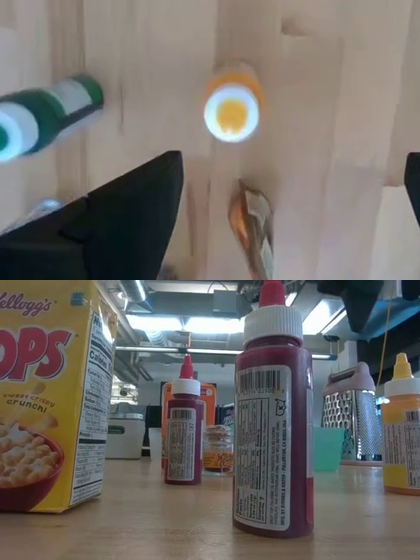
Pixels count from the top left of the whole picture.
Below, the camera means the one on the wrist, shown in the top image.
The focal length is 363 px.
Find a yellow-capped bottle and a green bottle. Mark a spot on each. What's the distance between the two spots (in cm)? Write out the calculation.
Yellow-capped bottle: pixel (232, 111), depth ≈ 17.2 cm
Green bottle: pixel (32, 120), depth ≈ 18.5 cm
Difference across the image ≈ 10.5 cm
Depth difference = 18.5 − 17.2 = 1.3 cm
Distance = √(difference across the image² + depth difference²) = √(10.5² + 1.3²) = 10.6 cm
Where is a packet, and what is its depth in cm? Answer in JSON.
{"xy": [252, 237], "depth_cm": 21.2}
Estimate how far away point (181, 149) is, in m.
0.279
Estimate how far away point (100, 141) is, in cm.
27.5
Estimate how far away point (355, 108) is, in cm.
27.8
